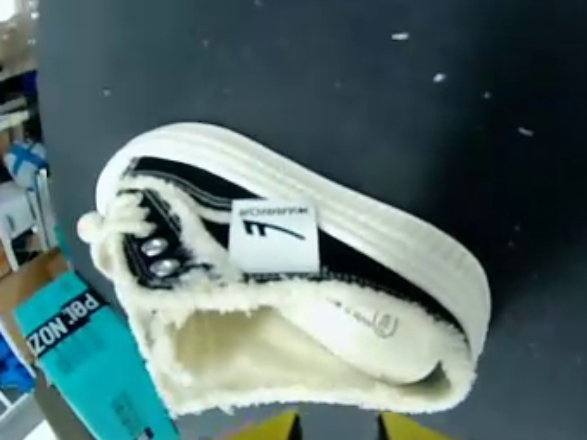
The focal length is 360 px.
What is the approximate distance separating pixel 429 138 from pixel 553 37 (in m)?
0.067

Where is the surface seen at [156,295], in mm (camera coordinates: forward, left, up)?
(115, 47, -24)

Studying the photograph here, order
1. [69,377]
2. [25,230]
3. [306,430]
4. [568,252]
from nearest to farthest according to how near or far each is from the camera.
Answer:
1. [568,252]
2. [306,430]
3. [69,377]
4. [25,230]

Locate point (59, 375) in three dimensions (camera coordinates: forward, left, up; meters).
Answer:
(0.379, 0.322, -0.190)

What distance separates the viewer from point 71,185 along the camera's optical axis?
0.404 meters

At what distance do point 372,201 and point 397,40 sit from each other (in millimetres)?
71

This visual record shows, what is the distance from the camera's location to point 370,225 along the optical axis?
14.4cm

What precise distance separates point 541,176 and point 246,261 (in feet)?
0.387

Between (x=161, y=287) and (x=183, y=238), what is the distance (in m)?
0.033

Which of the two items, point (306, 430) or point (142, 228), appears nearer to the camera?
point (142, 228)

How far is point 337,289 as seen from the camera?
4.84 inches

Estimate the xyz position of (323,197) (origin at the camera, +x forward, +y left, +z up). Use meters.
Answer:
(0.159, -0.013, 0.010)

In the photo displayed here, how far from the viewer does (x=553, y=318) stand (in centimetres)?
12.9

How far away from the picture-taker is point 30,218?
6.672 ft

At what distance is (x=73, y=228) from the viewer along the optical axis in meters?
0.464

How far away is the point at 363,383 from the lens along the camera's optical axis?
151 mm

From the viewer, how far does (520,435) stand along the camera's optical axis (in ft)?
0.526

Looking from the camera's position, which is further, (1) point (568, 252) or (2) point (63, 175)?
(2) point (63, 175)

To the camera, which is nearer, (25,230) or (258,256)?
(258,256)

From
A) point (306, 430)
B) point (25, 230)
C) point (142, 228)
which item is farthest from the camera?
point (25, 230)

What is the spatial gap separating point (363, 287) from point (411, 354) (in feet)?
0.149

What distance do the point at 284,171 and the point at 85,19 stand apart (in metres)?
0.266

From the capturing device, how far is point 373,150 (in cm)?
15.6
